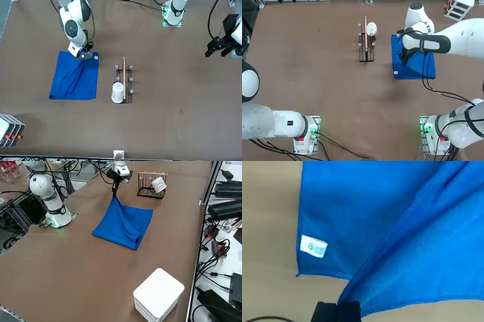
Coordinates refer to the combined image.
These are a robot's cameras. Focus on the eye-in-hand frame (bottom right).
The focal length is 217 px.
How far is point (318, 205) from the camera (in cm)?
26.1
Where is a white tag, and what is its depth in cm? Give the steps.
Pixel: (312, 247)
Edges: (301, 242), (325, 251)
Size in the image = sqrt((325 - 301)**2 + (251 - 242)**2) = 26 px
True size ~ 3.3 cm
Depth = focal length * true size / size in the image = 217 * 3.3 / 26 = 27.5 cm
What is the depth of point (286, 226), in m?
0.274
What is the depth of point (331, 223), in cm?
27.0
